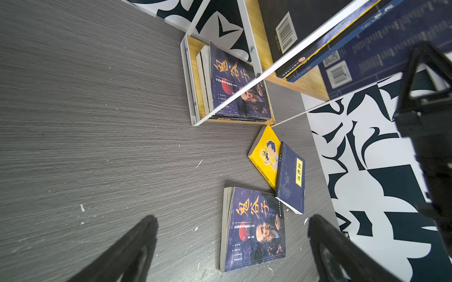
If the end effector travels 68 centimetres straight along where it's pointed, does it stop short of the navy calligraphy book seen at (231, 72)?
No

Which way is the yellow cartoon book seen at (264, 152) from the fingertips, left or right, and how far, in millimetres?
Taken left-right from the claw, the yellow cartoon book seen at (264, 152) is located 105 millimetres to the right.

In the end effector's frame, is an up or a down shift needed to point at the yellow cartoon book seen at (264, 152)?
In the end effector's frame, pointing straight at the yellow cartoon book seen at (264, 152) requires the gripper to move down.

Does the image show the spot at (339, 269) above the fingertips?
No.

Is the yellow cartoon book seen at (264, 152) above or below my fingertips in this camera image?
The yellow cartoon book seen at (264, 152) appears above the fingertips in the camera image.

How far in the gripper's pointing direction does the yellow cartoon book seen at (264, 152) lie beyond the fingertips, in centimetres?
To be level with the yellow cartoon book seen at (264, 152), the gripper must still advance 34.7 centimetres.

